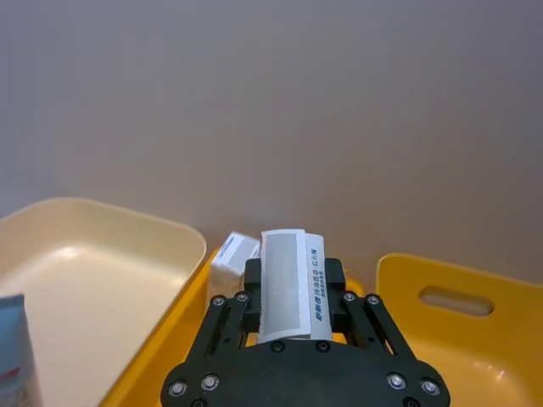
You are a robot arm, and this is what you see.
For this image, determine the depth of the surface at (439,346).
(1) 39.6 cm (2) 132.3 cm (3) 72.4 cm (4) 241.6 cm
1
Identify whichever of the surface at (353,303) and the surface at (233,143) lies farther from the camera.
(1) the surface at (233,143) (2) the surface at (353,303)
1
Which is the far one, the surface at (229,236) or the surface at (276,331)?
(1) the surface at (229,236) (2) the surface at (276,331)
1
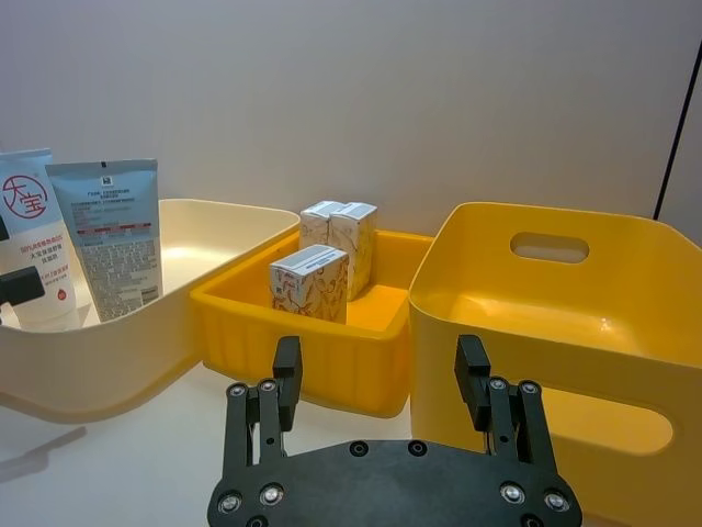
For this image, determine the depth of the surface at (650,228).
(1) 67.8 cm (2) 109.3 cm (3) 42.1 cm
3
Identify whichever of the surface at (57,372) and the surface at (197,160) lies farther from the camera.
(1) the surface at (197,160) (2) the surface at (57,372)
1
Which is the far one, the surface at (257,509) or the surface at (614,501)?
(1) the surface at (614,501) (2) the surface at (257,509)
1
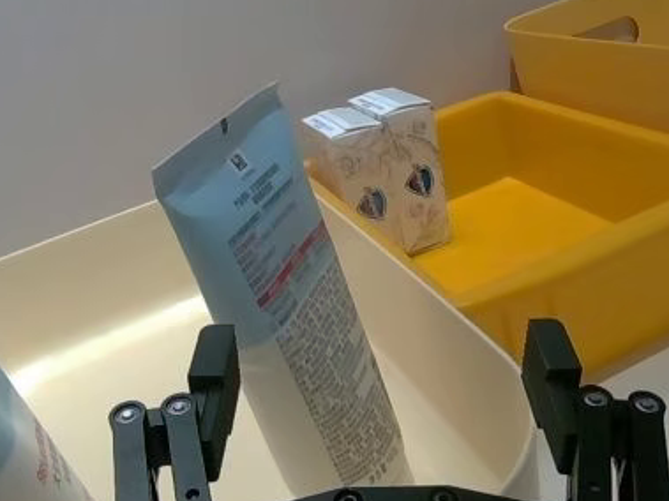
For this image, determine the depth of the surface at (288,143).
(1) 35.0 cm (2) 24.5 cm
2
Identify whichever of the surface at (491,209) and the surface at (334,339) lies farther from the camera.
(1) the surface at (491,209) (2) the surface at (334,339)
1
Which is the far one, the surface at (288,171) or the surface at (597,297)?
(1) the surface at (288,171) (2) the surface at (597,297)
2
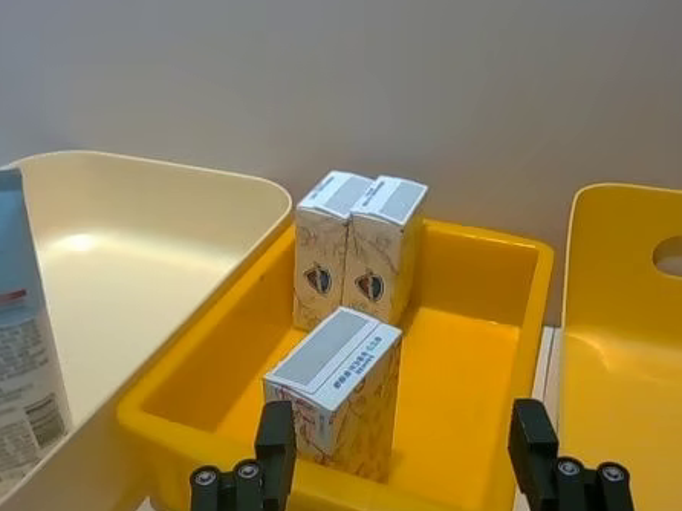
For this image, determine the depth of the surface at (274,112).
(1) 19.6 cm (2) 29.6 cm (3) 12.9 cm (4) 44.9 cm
4
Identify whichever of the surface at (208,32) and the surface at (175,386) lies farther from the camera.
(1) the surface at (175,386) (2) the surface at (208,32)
2
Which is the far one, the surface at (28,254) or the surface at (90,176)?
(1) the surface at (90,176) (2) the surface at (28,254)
1
